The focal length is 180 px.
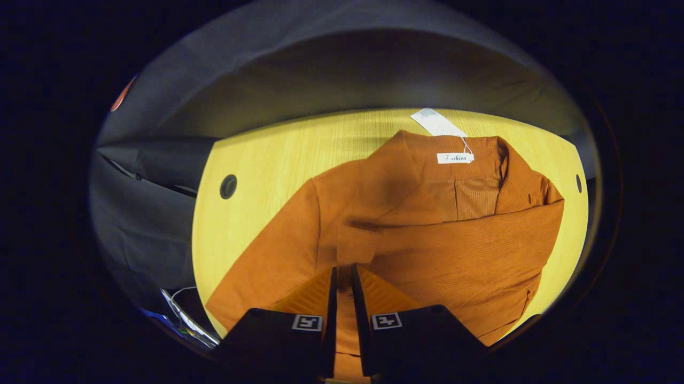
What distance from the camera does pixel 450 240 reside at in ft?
0.53

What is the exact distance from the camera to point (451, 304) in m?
0.13

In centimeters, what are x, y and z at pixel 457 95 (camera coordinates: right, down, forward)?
(16.8, -16.8, 16.7)

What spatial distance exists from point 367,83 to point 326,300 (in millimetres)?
252

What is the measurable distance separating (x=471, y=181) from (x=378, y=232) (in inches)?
5.78

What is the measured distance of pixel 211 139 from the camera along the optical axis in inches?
12.62

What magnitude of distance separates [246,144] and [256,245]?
0.798 ft

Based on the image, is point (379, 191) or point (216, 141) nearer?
point (379, 191)

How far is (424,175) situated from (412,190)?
3.1cm

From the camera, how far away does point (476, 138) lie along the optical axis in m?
0.18

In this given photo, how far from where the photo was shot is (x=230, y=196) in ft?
0.95

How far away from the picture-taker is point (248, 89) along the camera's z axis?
15.1 centimetres

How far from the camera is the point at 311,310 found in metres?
0.07

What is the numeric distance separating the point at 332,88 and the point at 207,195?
0.38m

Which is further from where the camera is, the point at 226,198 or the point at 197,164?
the point at 197,164

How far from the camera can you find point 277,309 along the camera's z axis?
0.233 feet

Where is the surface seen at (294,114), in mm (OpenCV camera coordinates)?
(-86, -165, 267)

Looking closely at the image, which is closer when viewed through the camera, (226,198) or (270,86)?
(270,86)

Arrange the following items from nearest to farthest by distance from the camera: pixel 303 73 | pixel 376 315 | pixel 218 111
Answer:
pixel 376 315 → pixel 303 73 → pixel 218 111

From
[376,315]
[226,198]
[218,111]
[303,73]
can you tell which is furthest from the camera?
[226,198]

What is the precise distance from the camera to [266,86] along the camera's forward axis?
0.15m

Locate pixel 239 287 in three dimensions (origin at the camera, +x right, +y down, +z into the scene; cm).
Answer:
(-18.2, 18.2, 21.9)

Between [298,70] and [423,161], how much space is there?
0.639 ft
